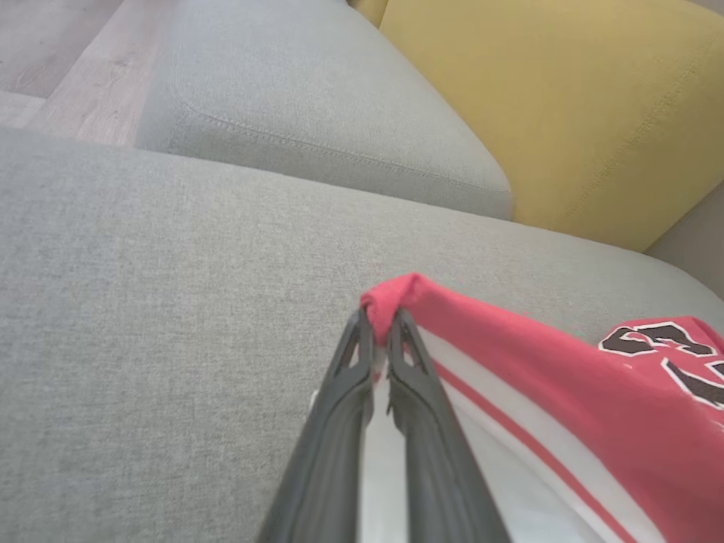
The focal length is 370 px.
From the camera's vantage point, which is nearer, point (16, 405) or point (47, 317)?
point (16, 405)

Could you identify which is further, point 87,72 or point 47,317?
point 87,72

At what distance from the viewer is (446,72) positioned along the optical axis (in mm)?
922

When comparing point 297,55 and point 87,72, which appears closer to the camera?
point 297,55

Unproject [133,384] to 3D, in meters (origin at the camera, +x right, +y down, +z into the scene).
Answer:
(-0.088, 0.044, 0.142)

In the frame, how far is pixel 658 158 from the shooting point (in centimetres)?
53.8

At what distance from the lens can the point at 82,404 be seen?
131 millimetres

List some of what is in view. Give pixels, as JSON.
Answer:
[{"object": "red fabric", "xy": [651, 408]}]

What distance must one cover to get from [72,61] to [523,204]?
1.26 meters

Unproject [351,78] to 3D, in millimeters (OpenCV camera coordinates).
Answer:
(-15, -300, 584)

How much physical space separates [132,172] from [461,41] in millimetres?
896

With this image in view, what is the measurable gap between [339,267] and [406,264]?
0.05 metres

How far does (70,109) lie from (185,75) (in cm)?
66.7

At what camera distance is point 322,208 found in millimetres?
290

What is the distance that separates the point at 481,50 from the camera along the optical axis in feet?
2.68

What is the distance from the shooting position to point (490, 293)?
0.27 m

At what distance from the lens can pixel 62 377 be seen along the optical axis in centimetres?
13.6

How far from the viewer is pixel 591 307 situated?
1.023ft
